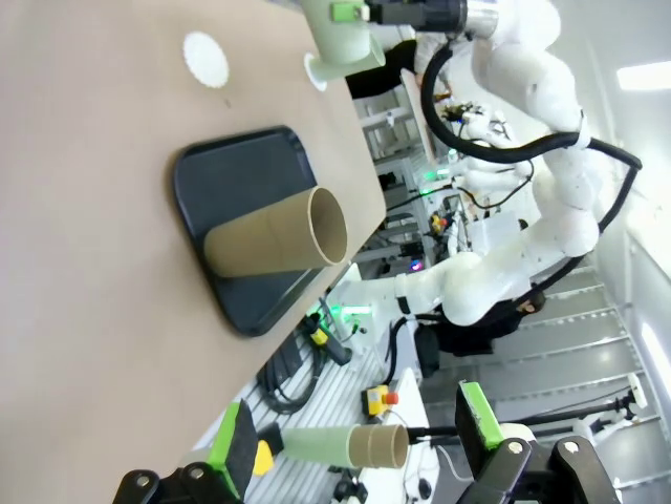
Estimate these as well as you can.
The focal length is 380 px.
the tan cup located at (278, 236) depth: 37 cm.
